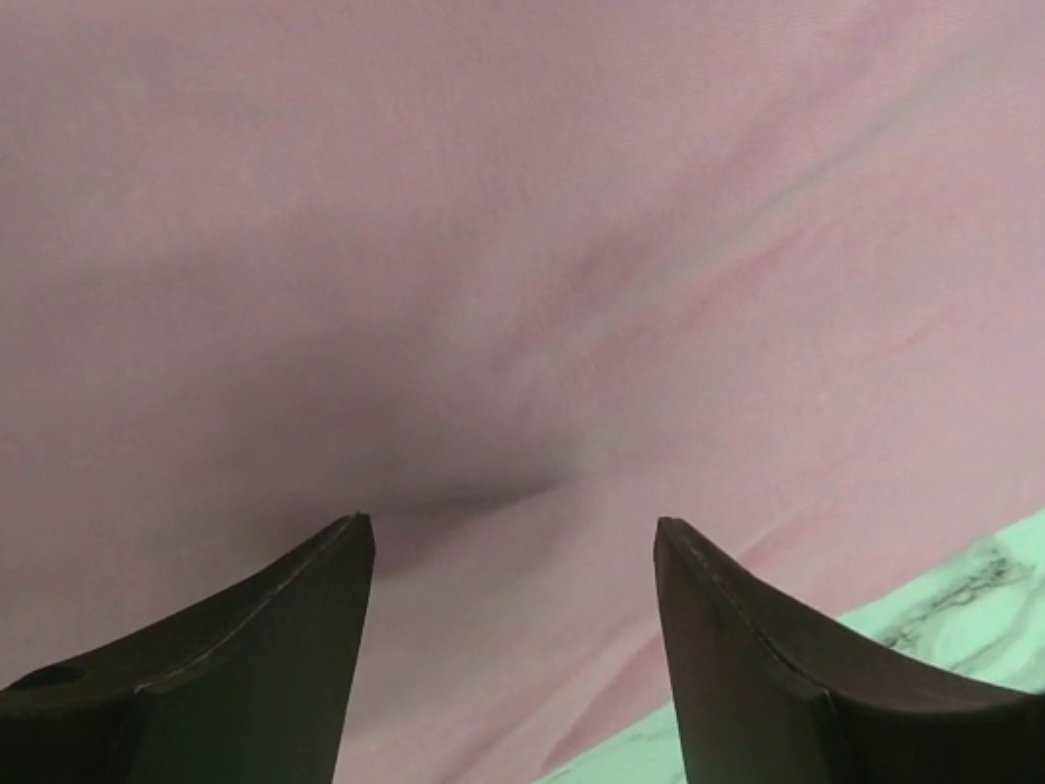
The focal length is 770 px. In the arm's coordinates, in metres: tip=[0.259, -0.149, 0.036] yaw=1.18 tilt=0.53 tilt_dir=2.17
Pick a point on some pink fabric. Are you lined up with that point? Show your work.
Pink fabric: pixel (521, 262)
Spot straight below the gripper: (487, 488)
Error right in the image ≈ 0.008 m
Error up in the image ≈ 0.049 m
Image right, in the arm's axes = (cos(yaw), sin(yaw)) = (cos(1.18), sin(1.18)) = (0.381, 0.925)
Image up, in the arm's axes = (-sin(yaw), cos(yaw)) = (-0.925, 0.381)
Move = error right × image right + error up × image up = 0.008 × (0.381, 0.925) + 0.049 × (-0.925, 0.381) = (-0.042, 0.026) m
New position = tip + move = (0.259, -0.149) + (-0.042, 0.026) = (0.217, -0.123) m
Length of the move = √((-0.042)² + 0.026²) = 0.049 m
Lined up (within 0.02 m)? 0.049 ≥ 0.02, so no
